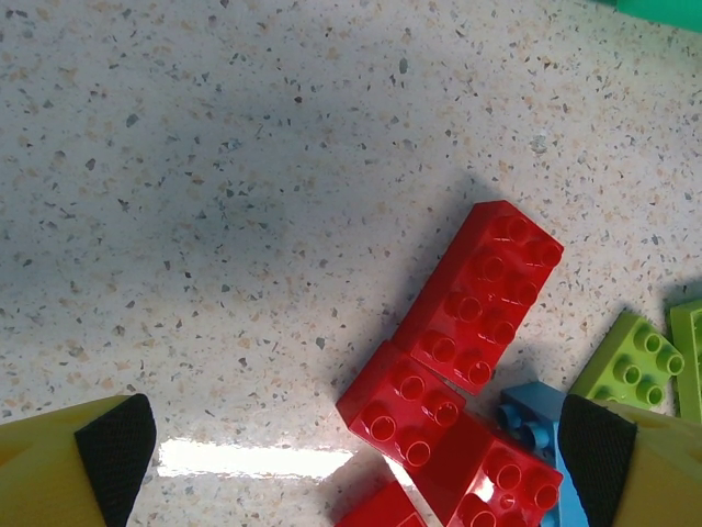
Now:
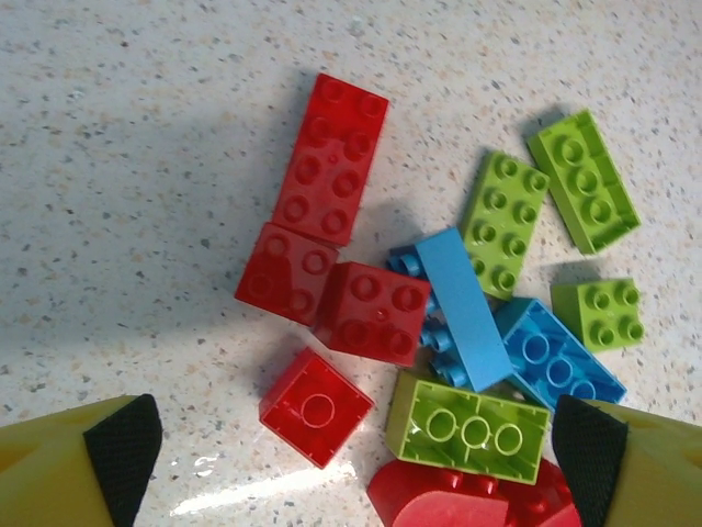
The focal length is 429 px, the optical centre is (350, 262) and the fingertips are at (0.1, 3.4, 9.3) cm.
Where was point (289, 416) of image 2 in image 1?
out of view
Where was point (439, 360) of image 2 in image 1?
out of view
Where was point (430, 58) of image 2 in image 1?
[601, 195]
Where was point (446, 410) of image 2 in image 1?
out of view
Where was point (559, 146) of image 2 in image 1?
out of view
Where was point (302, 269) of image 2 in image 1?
[427, 415]
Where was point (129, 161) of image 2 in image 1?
[266, 234]
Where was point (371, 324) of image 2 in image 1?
[495, 509]
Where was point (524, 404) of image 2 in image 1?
out of view
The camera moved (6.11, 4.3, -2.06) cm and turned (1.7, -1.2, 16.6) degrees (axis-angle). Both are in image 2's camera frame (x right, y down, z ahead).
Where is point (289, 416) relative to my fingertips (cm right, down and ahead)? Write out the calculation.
In image 1: out of view, so can't triangulate
Estimated depth ≈ 15.8 cm
Right of the camera = (x − centre x) × depth / focal length = (289 − 350) × 15.8 / 429 = -2.2 cm
Down from the camera = (y − centre y) × depth / focal length = (416 − 262) × 15.8 / 429 = 5.7 cm
Offset = (right, down, depth) − fingertips = (-2.2, 5.7, 15.8) − (0.1, 3.4, 9.3) = (-2.3, 2.3, 6.5) cm
Between the fingers? no
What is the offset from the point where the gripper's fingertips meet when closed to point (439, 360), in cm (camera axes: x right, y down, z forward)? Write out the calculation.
In image 1: out of view, so can't triangulate
Estimated depth ≈ 18.1 cm
Right of the camera = (x − centre x) × depth / focal length = (439 − 350) × 18.1 / 429 = 3.8 cm
Down from the camera = (y − centre y) × depth / focal length = (360 − 262) × 18.1 / 429 = 4.1 cm
Offset = (right, down, depth) − fingertips = (3.8, 4.1, 18.1) − (0.1, 3.4, 9.3) = (3.7, 0.7, 8.8) cm
Between the fingers? no
